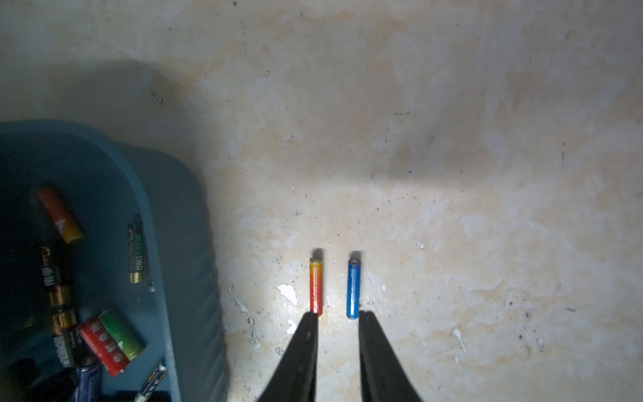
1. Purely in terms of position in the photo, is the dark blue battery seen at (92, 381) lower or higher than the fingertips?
In the photo, the dark blue battery seen at (92, 381) appears lower than the fingertips.
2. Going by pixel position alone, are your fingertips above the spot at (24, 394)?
Yes.
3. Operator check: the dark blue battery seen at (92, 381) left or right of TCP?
The dark blue battery seen at (92, 381) lies to the gripper's left.
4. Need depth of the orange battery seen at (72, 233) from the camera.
Measured from the camera, the orange battery seen at (72, 233) is 6.9 inches away.
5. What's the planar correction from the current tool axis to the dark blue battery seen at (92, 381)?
The sideways and vertical offset from the gripper's axis to the dark blue battery seen at (92, 381) is 7.7 inches left and 4.9 inches down.
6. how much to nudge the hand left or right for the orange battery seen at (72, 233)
The left-right offset of the orange battery seen at (72, 233) with respect to the end effector is 7.9 inches left.
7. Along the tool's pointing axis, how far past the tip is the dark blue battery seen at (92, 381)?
For the fingertips to be even with the dark blue battery seen at (92, 381), the arm must advance 1.6 inches.
